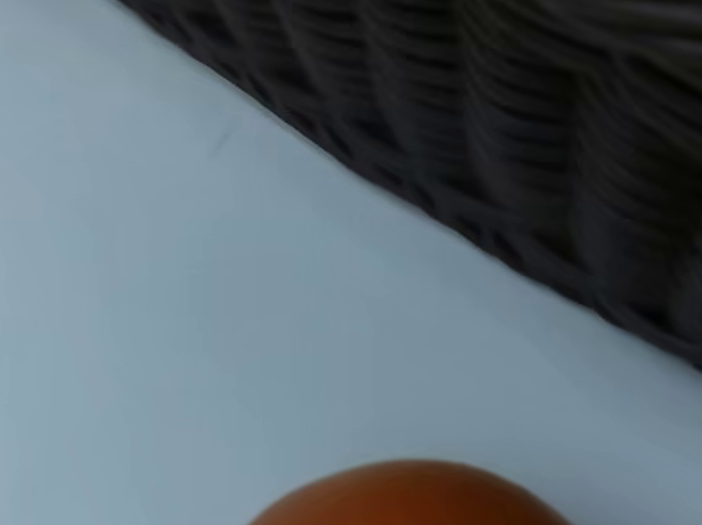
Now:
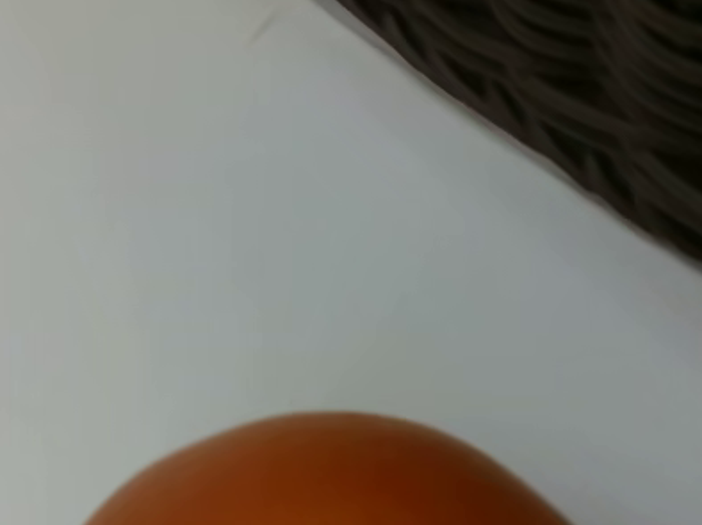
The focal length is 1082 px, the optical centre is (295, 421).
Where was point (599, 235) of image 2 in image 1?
[503, 286]
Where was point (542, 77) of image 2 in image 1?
[441, 178]
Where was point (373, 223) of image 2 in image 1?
[326, 294]
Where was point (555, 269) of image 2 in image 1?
[471, 317]
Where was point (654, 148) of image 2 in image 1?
[529, 230]
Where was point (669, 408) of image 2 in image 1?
[565, 420]
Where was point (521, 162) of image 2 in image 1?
[438, 231]
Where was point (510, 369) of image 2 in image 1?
[443, 402]
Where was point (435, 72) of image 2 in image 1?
[362, 166]
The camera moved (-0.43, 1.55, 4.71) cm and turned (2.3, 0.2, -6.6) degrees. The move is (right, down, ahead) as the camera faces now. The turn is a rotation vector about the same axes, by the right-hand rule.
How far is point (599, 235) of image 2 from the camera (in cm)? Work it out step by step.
Same point in image 1: (503, 286)
Lens distortion: small
Corrected for the turn = (503, 286) rotated by (-2.3, -0.2, 6.6) degrees = (510, 354)
Disparity in y = 354 - 235 = 119 px
Pixels from centre = 354 - 421 = -67 px
Depth = (focal length * move down - pixels from centre * move ahead) / disparity = (1082 * 1.55 - (-67) * 4.71) / 119 = (1677.1 - (-315.57)) / 119 = 1992.67 / 119 = 16.7 cm
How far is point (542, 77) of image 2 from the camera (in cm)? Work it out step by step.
Same point in image 1: (441, 178)
Lens distortion: small
Corrected for the turn = (441, 178) rotated by (-2.3, -0.2, 6.6) degrees = (460, 241)
Disparity in y = 241 - 77 = 164 px
Pixels from centre = 241 - 421 = -180 px
Depth = (focal length * move down - pixels from centre * move ahead) / disparity = (1082 * 1.55 - (-180) * 4.71) / 164 = (1677.1 - (-847.8)) / 164 = 2524.9 / 164 = 15.4 cm
